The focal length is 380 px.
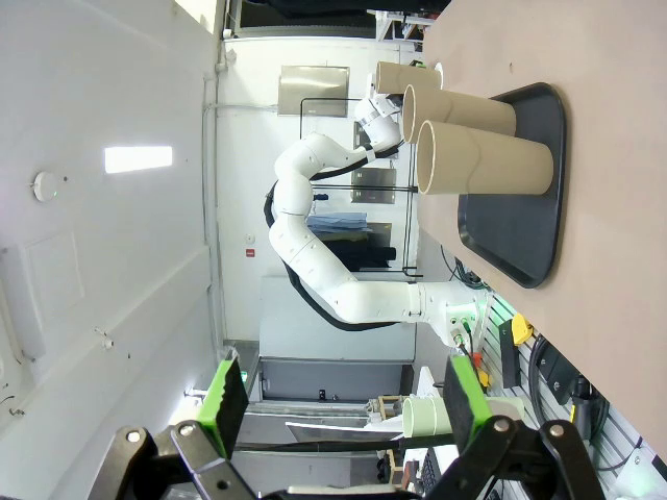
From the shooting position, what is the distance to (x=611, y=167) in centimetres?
29.3

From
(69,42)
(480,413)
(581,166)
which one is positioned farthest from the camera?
(69,42)

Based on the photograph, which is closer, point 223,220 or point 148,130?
point 148,130

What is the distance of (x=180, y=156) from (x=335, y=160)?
3.129 m

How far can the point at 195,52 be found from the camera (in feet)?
12.134

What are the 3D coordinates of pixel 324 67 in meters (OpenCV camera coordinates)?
(-0.194, -2.460, 4.435)

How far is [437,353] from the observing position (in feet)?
12.276

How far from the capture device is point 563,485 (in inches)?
2.95

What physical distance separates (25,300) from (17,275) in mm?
141

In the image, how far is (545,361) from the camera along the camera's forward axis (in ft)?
1.986

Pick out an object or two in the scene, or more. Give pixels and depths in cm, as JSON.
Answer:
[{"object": "tray", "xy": [533, 241], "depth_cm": 45.2}]

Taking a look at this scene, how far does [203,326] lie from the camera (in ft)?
15.039

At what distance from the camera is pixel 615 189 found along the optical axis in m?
0.289

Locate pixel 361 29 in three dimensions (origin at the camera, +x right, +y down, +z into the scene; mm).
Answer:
(282, -3031, 4372)

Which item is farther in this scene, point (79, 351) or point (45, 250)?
point (79, 351)

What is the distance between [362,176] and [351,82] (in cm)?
122.8

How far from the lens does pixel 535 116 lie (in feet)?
1.401

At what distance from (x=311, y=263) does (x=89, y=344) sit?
193.9cm
